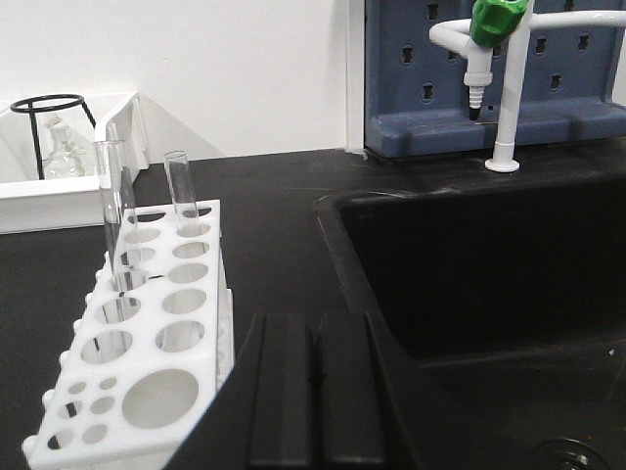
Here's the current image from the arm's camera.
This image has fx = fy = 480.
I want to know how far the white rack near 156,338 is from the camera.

The white rack near 156,338 sits about 23.7 cm away.

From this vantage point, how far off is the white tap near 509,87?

Roughly 63.0 cm from the viewpoint.

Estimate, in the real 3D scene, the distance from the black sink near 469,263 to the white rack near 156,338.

I'd say 51.2 cm.

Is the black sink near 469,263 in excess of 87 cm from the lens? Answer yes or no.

No.

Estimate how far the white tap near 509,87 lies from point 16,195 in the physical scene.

Around 59.8 cm.

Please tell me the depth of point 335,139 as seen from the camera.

The depth is 79.1 cm.

